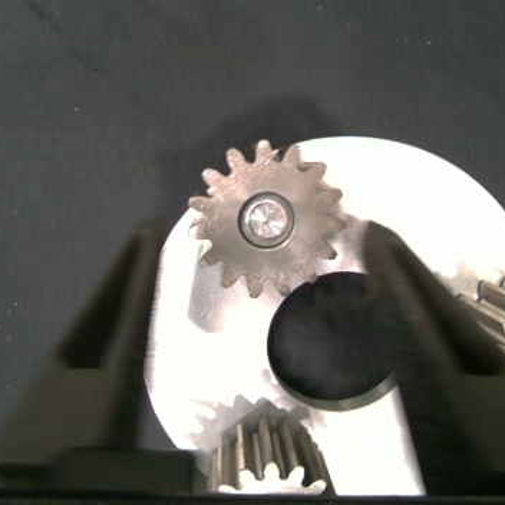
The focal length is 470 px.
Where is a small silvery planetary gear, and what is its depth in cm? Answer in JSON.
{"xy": [267, 224], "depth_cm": 12.1}
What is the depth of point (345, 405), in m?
0.166
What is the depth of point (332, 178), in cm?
14.9
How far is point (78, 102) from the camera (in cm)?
15.1
